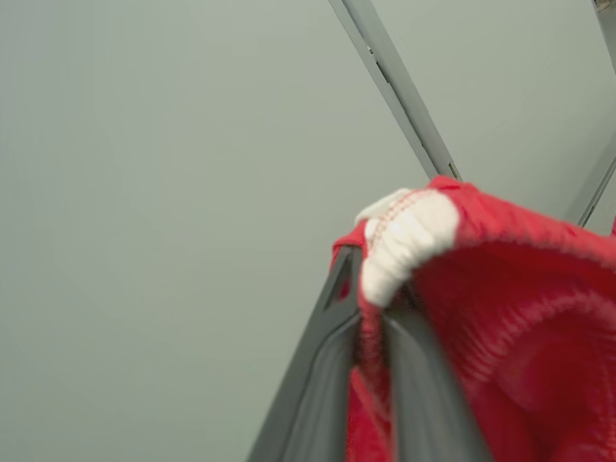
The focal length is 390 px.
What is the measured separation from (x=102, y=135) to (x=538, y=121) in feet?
3.171

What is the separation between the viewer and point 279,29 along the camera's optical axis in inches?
22.62

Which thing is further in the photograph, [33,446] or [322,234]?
[322,234]

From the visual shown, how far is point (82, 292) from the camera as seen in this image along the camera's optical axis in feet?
1.446

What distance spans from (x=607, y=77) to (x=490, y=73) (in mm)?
682

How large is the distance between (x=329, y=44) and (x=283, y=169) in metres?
0.229

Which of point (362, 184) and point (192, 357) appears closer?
point (192, 357)

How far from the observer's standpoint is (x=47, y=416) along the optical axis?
0.421 meters

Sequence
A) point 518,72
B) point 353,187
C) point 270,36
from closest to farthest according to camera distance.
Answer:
point 270,36 < point 353,187 < point 518,72

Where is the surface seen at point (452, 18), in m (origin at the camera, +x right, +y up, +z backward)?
(0.306, 0.455, -0.777)

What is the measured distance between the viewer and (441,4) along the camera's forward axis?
761 millimetres

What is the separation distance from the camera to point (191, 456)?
0.492 meters

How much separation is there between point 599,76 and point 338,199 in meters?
1.124

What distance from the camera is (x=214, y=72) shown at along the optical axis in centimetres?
52.1

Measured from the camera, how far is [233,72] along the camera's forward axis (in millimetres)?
535

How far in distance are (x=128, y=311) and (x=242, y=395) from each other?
18.6 centimetres

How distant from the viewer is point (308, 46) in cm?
60.1

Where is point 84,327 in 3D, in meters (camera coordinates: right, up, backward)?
(-0.240, -0.105, -0.441)

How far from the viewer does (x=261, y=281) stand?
1.801 ft

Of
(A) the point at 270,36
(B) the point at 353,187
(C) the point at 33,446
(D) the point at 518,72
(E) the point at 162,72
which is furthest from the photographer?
(D) the point at 518,72

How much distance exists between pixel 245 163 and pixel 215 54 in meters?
0.148

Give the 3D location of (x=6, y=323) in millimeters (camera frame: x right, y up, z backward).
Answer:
(-297, -92, -407)

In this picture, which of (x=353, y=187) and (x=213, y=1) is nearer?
(x=213, y=1)
